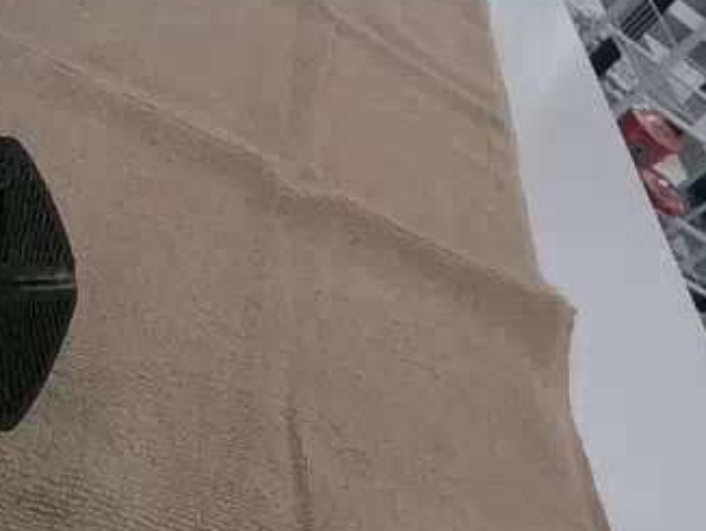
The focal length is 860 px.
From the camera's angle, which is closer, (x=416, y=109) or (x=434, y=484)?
(x=434, y=484)

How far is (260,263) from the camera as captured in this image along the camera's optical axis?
1.158 ft

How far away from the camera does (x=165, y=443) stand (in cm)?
27.0

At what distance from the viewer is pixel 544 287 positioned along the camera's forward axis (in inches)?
18.99

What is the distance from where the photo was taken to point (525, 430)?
391mm

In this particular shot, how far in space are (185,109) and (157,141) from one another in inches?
1.30

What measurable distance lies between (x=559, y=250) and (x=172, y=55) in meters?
0.27

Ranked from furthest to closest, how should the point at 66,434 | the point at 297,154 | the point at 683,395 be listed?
the point at 683,395, the point at 297,154, the point at 66,434

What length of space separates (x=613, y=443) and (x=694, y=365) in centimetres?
14.2

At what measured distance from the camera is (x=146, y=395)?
277 millimetres

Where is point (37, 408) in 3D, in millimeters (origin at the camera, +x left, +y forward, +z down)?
(93, 251, 42)

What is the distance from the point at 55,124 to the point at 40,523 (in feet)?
0.54

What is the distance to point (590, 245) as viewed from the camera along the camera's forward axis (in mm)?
570

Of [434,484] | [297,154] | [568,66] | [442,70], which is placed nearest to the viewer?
[434,484]

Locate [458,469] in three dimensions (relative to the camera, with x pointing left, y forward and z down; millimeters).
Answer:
(-43, 346, 83)

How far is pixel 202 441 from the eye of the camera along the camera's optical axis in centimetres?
27.9

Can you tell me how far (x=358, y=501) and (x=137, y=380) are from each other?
0.09 m

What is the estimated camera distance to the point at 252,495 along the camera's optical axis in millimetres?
276

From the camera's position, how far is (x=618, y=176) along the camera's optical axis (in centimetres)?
68.4

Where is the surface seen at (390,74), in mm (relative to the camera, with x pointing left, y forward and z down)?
(-24, 545, -121)

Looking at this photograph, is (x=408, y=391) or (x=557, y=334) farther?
(x=557, y=334)

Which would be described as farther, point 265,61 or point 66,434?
point 265,61

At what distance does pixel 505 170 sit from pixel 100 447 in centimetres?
36.7
